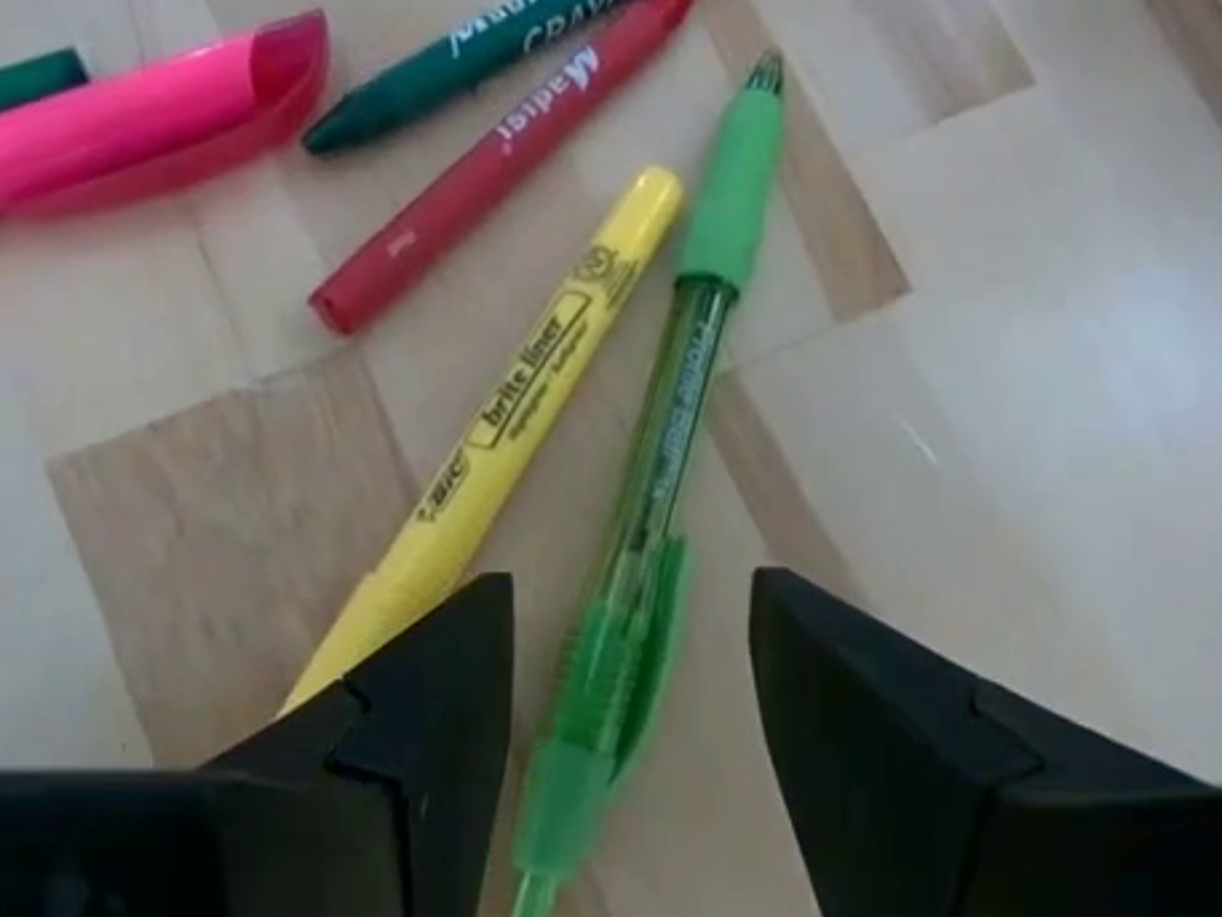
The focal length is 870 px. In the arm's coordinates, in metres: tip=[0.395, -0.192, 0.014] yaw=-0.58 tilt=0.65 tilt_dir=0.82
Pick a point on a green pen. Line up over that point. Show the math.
Green pen: at (637, 552)
Where the gripper would land: (624, 622)
Error right in the image ≈ 0.003 m
Error up in the image ≈ 0.010 m
Image right, in the arm's axes = (cos(yaw), sin(yaw)) = (cos(-0.58), sin(-0.58)) = (0.836, -0.548)
Image up, in the arm's axes = (-sin(yaw), cos(yaw)) = (0.548, 0.836)
Move = error right × image right + error up × image up = 0.003 × (0.836, -0.548) + 0.010 × (0.548, 0.836) = (0.008, 0.007) m
Target = tip + move = (0.395, -0.192) + (0.008, 0.007) = (0.403, -0.185) m
Distance to move = √(0.008² + 0.007²) = 0.011 m
Lined up to begin with (within 0.02 m)? 0.011 < 0.02, so yes
